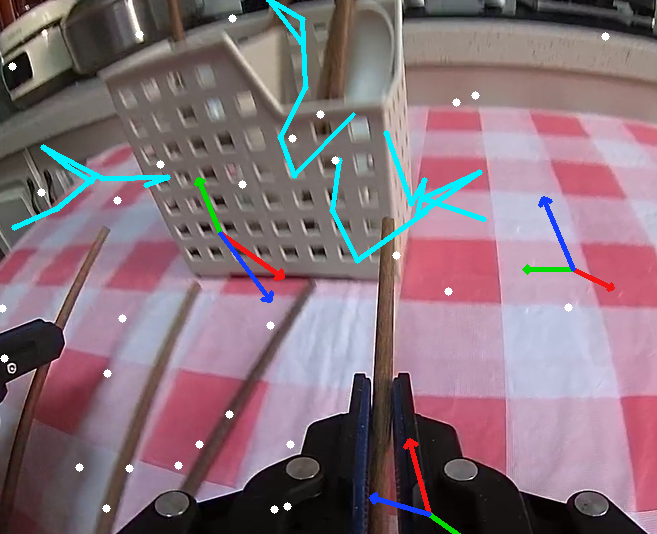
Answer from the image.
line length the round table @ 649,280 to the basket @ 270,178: 0.23 m
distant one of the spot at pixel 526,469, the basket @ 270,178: The basket @ 270,178
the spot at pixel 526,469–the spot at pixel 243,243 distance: 0.19 m
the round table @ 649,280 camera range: 0.20 m
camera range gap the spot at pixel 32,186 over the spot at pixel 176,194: 0.46 m
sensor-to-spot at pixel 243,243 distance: 0.24 m
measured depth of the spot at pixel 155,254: 0.31 m
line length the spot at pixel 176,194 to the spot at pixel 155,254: 0.10 m
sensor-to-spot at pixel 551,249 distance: 0.23 m
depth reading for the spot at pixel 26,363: 0.15 m
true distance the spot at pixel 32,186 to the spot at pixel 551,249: 0.89 m
